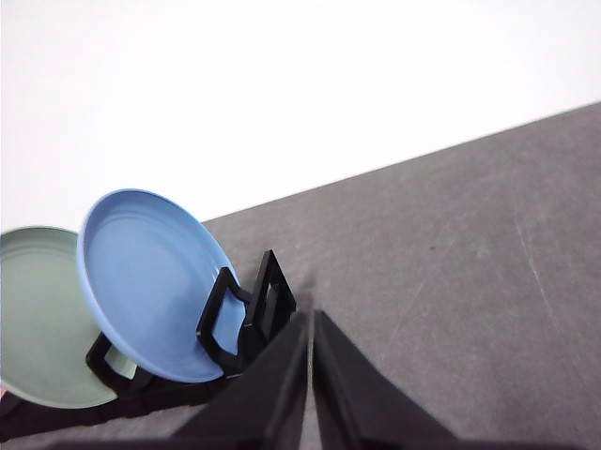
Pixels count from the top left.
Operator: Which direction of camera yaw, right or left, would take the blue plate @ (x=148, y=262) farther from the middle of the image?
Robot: right
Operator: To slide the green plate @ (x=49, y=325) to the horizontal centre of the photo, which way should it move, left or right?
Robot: right
